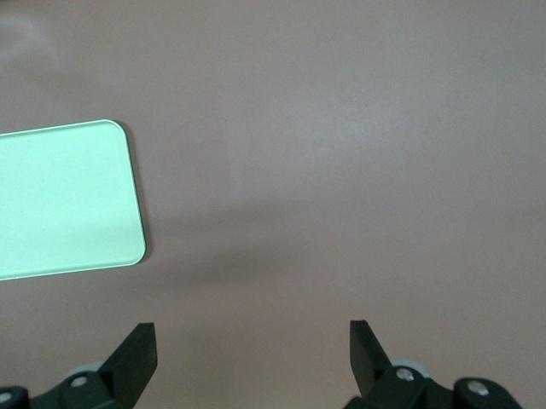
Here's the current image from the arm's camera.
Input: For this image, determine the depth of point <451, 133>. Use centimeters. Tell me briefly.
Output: 55.7 centimeters.
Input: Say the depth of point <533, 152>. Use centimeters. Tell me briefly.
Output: Around 55.5 centimeters.
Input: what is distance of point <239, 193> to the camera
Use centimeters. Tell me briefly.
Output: Depth: 58.8 centimeters.
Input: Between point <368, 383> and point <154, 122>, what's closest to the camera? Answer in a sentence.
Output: The closer one is point <368, 383>.
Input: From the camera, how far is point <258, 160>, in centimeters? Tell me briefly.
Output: Estimated at 57.9 centimeters.
